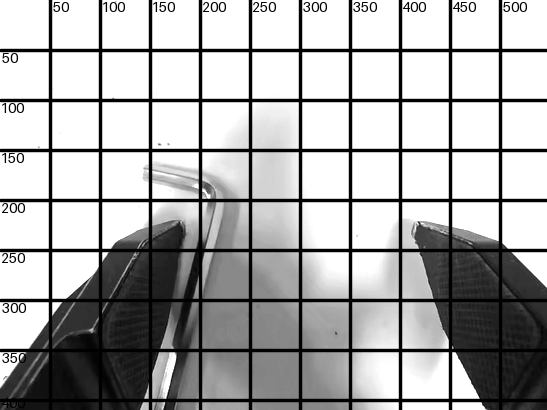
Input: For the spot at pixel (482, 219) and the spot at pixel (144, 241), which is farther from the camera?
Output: The spot at pixel (482, 219)
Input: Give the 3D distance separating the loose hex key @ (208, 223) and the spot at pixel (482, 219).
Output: Approximately 9.1 centimeters
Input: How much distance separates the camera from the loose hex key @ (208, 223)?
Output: Approximately 10.5 centimeters
